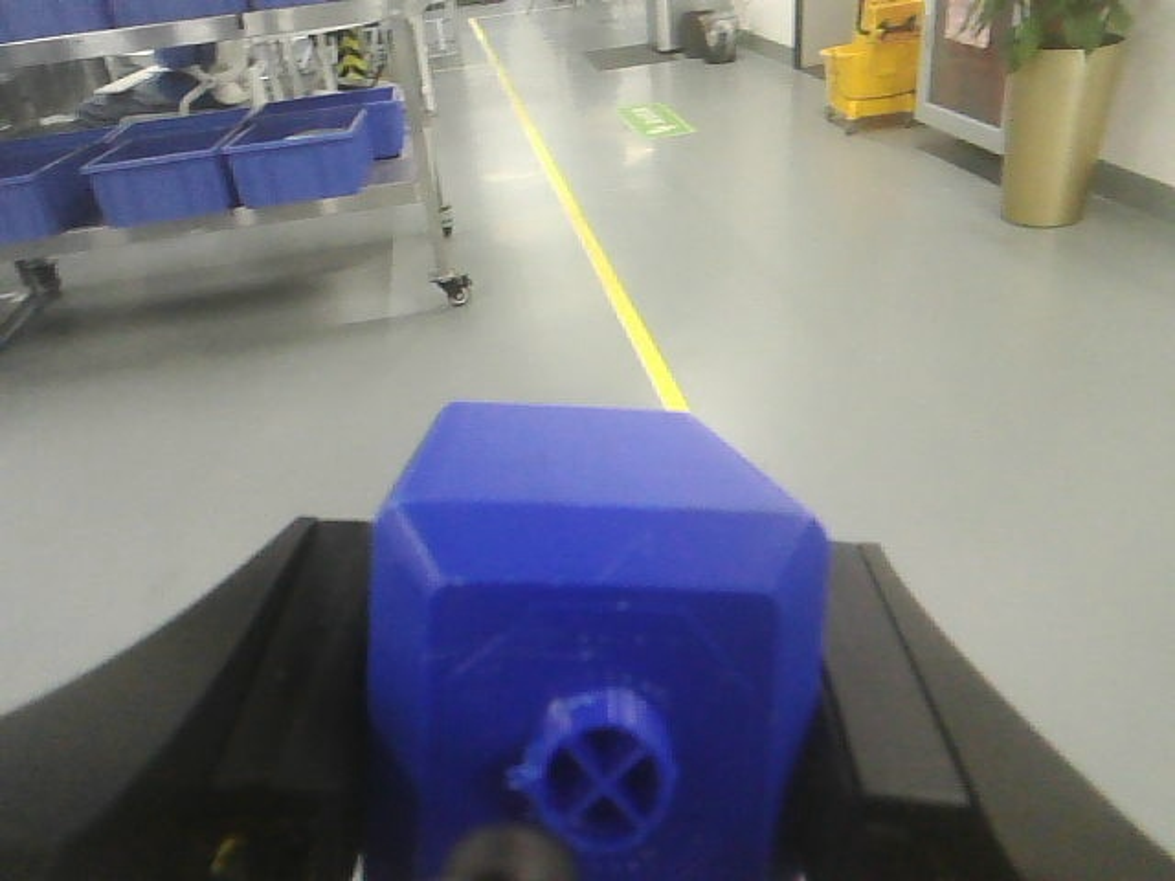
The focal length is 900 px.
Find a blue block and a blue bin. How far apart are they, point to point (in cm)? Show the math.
Blue block: pixel (597, 588), depth ≈ 7.5 cm
Blue bin: pixel (287, 156), depth ≈ 241.0 cm
Difference across the image ≈ 98.8 cm
Depth difference = 241.0 − 7.5 = 233.5 cm
Straight-line distance = √(difference across the image² + depth difference²) = √(98.8² + 233.5²) = 253.5 cm
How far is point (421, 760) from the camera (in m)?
0.078
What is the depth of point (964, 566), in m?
1.532
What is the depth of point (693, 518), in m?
0.082
